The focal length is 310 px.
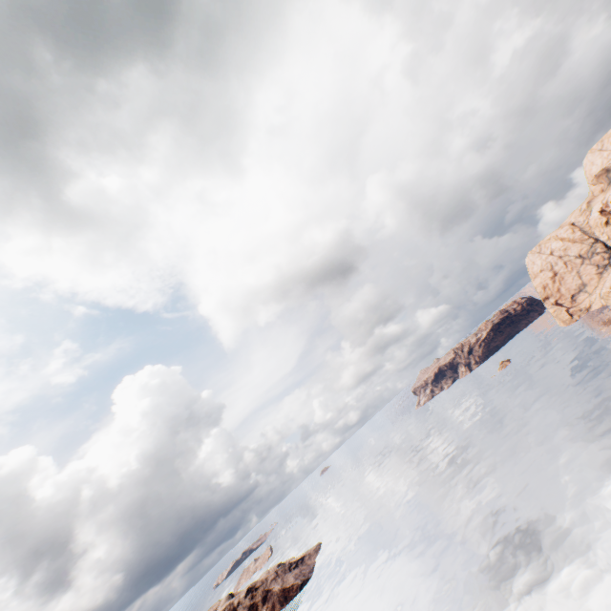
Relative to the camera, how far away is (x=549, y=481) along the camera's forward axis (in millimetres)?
49219

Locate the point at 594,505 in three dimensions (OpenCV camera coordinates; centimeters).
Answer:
(3701, 2564, 3916)

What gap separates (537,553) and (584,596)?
355 inches

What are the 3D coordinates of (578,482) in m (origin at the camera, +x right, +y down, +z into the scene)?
(39.67, 25.78, 44.47)

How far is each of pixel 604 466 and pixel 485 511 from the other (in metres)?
21.3

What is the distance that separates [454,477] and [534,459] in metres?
24.2

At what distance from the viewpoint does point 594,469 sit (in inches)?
1743

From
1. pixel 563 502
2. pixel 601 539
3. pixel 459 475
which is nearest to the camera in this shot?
pixel 601 539

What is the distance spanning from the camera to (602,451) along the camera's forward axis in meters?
46.0

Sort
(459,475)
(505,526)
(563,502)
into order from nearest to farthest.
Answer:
(563,502) < (505,526) < (459,475)

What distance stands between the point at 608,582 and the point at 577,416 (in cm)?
3622

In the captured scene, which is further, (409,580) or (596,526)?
(409,580)

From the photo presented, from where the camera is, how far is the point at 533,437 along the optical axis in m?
64.2

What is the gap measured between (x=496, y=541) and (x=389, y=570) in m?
27.3

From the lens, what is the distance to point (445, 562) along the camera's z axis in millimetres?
51844

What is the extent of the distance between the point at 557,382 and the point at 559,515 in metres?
47.4

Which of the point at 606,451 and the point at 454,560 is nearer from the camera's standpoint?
the point at 606,451

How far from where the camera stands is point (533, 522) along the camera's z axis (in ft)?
146

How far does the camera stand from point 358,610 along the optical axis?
2344 inches

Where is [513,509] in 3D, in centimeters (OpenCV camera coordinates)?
(3415, 3353, 5025)

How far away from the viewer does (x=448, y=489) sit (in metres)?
73.9

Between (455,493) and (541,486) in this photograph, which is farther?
(455,493)

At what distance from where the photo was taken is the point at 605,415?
52.4m
